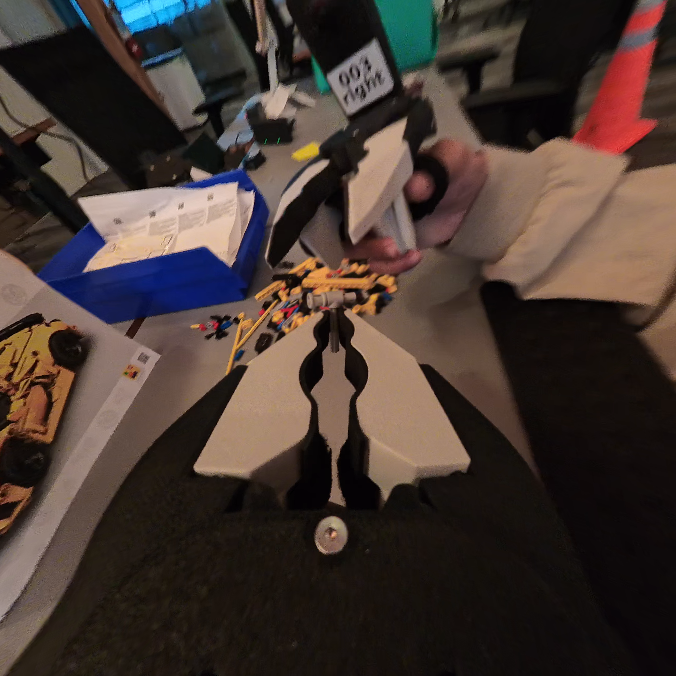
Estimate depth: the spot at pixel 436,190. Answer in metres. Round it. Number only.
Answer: 0.18
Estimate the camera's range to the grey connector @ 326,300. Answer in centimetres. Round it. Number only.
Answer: 14
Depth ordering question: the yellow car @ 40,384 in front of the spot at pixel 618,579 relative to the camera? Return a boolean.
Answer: false
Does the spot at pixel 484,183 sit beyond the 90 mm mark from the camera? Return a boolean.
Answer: true
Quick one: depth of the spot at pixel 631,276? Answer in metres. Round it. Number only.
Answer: 0.24
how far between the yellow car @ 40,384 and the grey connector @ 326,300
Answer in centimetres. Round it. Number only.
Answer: 32
